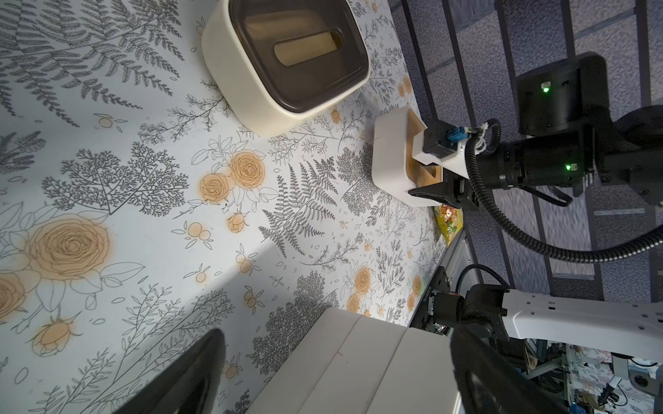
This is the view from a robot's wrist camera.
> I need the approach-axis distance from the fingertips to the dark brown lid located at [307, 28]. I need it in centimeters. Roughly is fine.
25 cm
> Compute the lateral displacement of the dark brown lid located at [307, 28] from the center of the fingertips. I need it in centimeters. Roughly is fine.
left: 3 cm
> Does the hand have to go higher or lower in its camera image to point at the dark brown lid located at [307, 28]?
up
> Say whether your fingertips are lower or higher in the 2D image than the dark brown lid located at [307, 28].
lower
